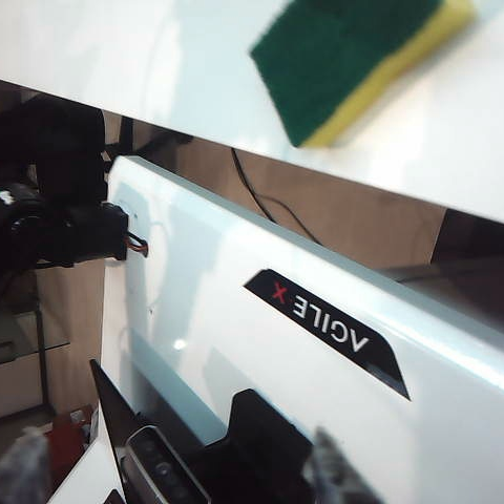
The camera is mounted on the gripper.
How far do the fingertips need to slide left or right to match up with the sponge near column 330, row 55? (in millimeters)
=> Probably 57 mm to the right.
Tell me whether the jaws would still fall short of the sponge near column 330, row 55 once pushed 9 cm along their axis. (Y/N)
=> Y
